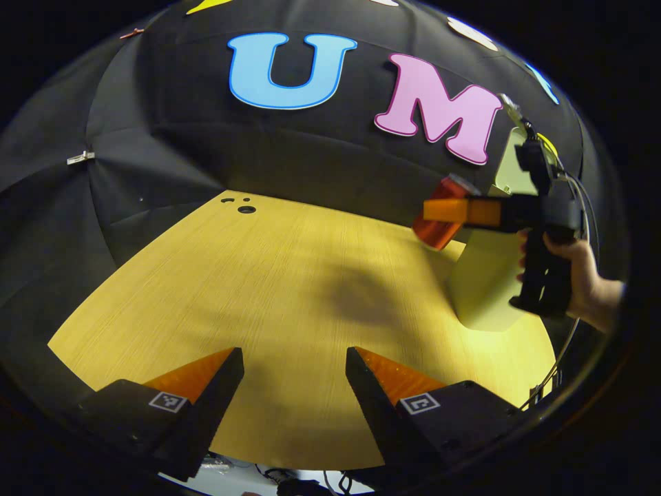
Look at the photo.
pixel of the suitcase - not in frame
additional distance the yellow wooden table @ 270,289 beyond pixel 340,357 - 3.6in
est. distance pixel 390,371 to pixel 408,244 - 21.9in
